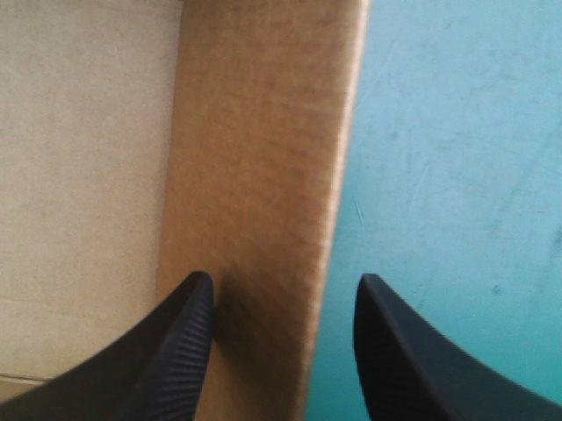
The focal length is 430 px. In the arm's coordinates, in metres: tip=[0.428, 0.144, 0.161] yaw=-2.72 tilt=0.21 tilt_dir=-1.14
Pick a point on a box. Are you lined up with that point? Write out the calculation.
Box: at (264, 132)
Going straight down, the gripper lands at: (284, 304)
Offset right in the picture: about -0.007 m
Offset up in the picture: about 0.048 m
Picture right, in the arm's axes = (cos(yaw), sin(yaw)) = (cos(-2.72), sin(-2.72)) = (-0.912, -0.409)
Picture up, in the arm's axes = (-sin(yaw), cos(yaw)) = (0.409, -0.912)
Move = offset right * picture right + offset up * picture up = -0.007 * (-0.912, -0.409) + 0.048 * (0.409, -0.912) = (0.026, -0.041) m
Target = tip + move = (0.428, 0.144) + (0.026, -0.041) = (0.454, 0.103) m
Distance to move = sqrt(0.026^2 + (-0.041)^2) = 0.049 m
Lined up (within 0.02 m)? 0.049 >= 0.02, so no
